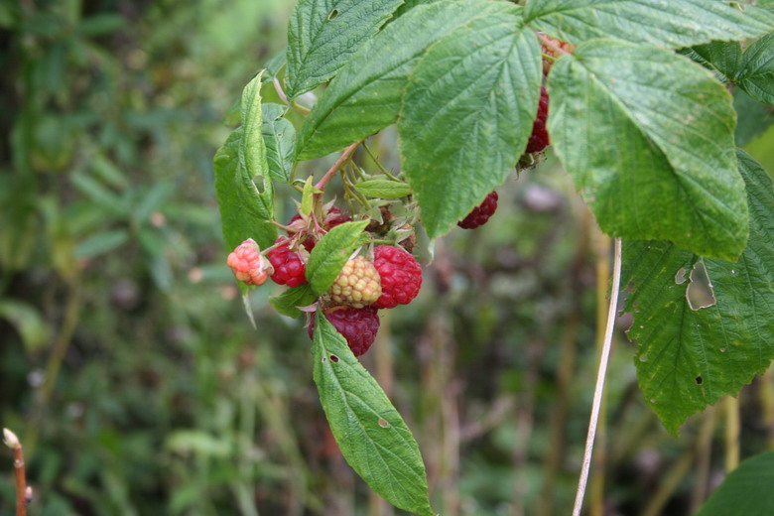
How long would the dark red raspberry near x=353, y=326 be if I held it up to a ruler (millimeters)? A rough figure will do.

18 millimetres

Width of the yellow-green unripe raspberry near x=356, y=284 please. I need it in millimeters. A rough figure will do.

14 millimetres

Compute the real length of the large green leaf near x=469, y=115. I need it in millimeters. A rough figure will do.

56 millimetres

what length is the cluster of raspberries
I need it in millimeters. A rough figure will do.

50 millimetres

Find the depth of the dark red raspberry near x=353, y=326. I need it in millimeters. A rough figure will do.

281 millimetres

